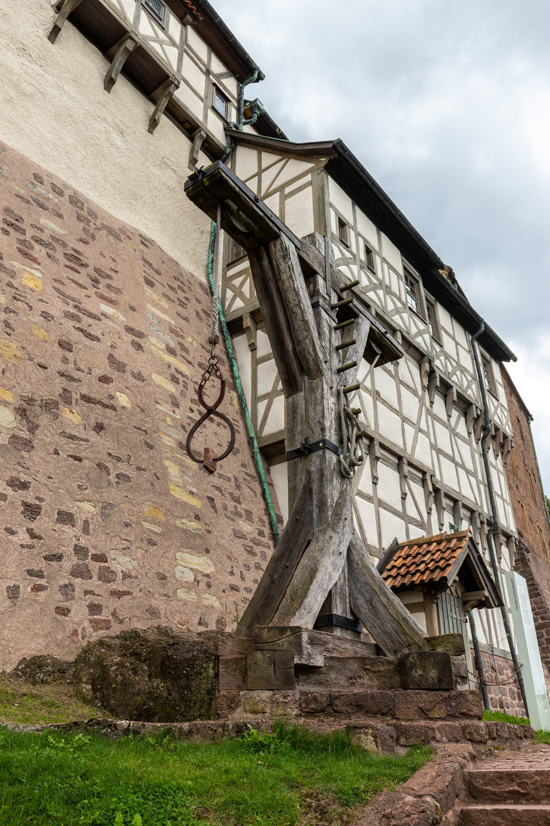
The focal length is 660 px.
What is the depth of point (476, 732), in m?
3.520
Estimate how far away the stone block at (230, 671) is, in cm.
378.1
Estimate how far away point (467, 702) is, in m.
3.611
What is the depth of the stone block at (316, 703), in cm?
364.1
